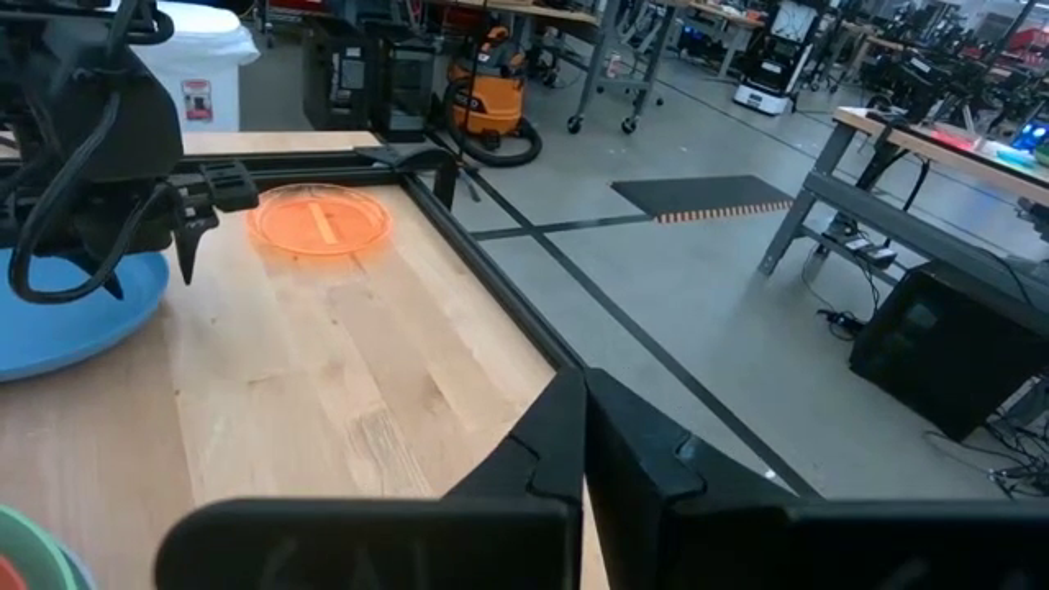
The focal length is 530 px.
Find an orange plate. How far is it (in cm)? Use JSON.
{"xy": [318, 220], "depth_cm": 58.3}
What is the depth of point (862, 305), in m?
2.35
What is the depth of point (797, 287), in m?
2.35
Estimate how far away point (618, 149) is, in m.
3.27
